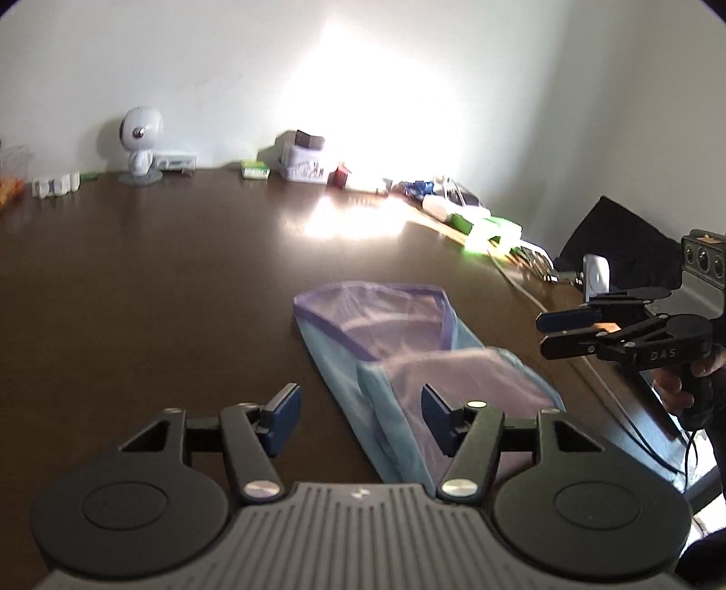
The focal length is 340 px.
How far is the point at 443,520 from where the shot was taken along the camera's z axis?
50 millimetres

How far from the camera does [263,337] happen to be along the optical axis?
26.5 centimetres

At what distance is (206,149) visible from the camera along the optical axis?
22.58 inches

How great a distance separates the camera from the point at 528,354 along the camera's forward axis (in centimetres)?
34.1

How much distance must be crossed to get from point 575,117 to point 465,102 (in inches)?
19.64

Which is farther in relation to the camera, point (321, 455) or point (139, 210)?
point (139, 210)

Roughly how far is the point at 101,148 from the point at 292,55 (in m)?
0.422

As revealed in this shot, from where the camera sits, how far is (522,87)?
0.723 m

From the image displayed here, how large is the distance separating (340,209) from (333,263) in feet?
0.613

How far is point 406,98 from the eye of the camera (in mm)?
660

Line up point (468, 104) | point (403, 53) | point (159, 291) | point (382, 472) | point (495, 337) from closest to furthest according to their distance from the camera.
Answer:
point (382, 472) → point (159, 291) → point (495, 337) → point (403, 53) → point (468, 104)

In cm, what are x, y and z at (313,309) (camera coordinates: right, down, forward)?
(-4.5, 0.2, 30.1)

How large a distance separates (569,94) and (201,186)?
1.086 meters

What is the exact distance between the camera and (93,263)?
0.273m

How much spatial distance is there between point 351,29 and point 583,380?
729 mm

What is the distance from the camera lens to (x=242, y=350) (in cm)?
24.9

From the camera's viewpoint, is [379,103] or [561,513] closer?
[561,513]

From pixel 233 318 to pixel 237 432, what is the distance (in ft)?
0.679

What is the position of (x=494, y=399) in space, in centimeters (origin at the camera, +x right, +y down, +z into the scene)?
(9.4, 6.6, 22.5)

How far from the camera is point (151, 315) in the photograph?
0.248 meters

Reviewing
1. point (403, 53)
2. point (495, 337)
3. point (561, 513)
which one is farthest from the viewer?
point (403, 53)

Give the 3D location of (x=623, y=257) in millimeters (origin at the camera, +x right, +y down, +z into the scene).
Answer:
(735, -139, 743)

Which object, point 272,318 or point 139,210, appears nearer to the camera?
point 272,318
